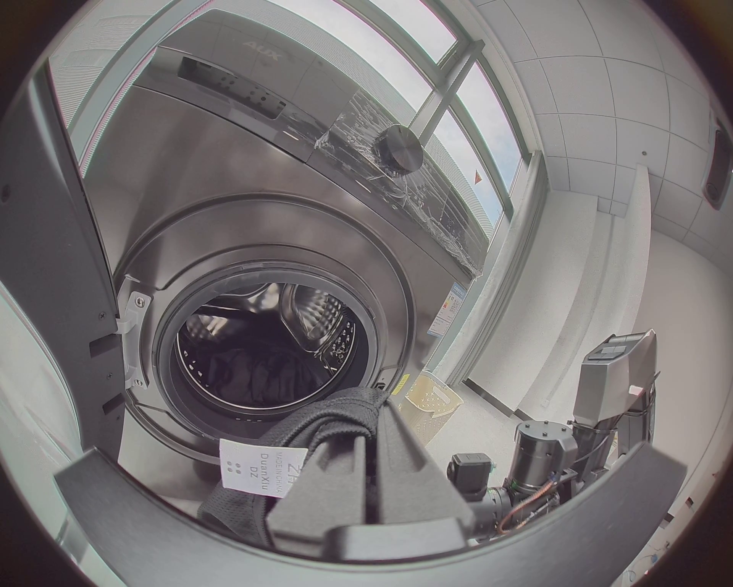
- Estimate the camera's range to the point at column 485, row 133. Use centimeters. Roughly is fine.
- 127 cm
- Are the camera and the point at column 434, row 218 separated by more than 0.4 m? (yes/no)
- no
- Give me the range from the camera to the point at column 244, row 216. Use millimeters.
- 164 mm
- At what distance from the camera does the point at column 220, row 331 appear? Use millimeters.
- 434 mm
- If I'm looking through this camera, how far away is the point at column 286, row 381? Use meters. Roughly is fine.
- 0.40 m
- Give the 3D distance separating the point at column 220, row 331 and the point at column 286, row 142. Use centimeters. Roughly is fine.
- 48 cm
